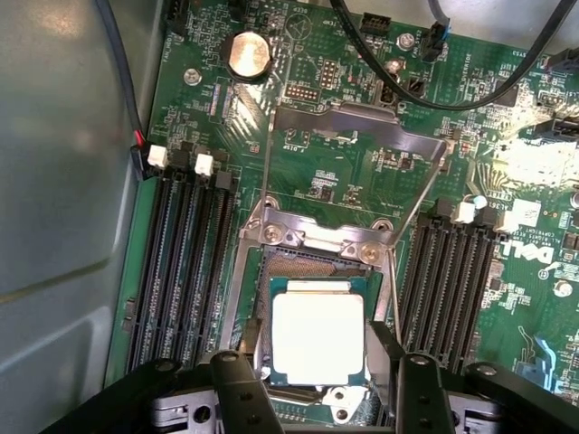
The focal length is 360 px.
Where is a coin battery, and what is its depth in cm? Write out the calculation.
Position in the image: (248, 53)
Endpoints: (246, 32), (246, 82)
Size in the image = 82 - 32 = 50 px
True size ≈ 2.2 cm
Depth = focal length · true size / size in the image = 360 · 2.2 / 50 = 15.8 cm
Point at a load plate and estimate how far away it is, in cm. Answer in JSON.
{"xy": [356, 127], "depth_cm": 11.6}
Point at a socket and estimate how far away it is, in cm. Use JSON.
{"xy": [302, 266], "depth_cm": 16.6}
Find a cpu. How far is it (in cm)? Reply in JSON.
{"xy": [319, 336], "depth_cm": 15.6}
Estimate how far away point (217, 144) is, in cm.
16.8
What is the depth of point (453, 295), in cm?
17.0
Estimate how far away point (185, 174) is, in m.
0.155
